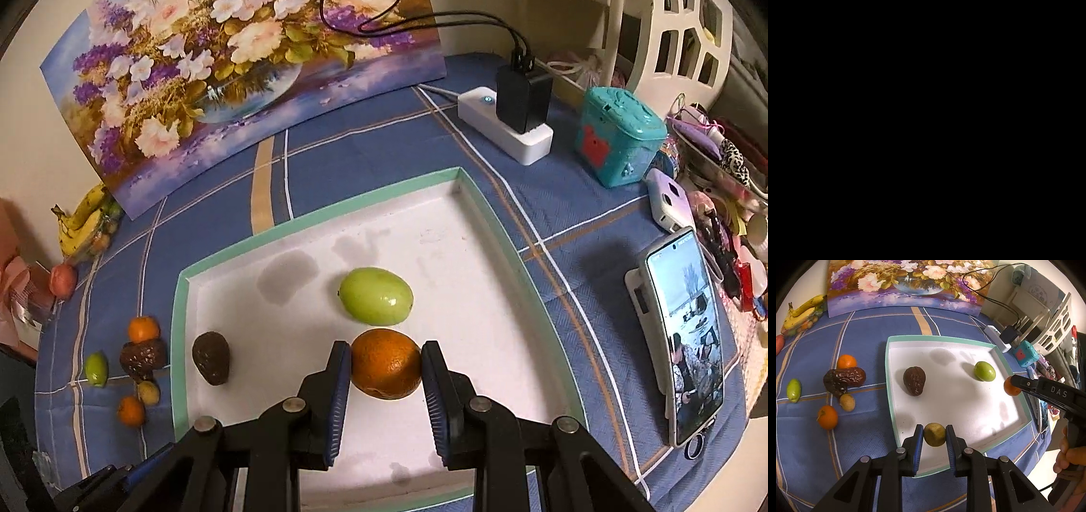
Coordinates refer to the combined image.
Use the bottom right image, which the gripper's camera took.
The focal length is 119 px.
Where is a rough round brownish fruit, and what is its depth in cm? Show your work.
Pixel: (934, 434)
Opposite edges: (934, 422), (934, 447)
Span in the image = 447 - 422 = 25 px
Real span ≈ 2.4 cm
Depth = focal length · real span / span in the image = 119 · 2.4 / 25 = 11.4 cm
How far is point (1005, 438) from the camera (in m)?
0.166
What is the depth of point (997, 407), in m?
0.222
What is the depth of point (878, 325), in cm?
22.6
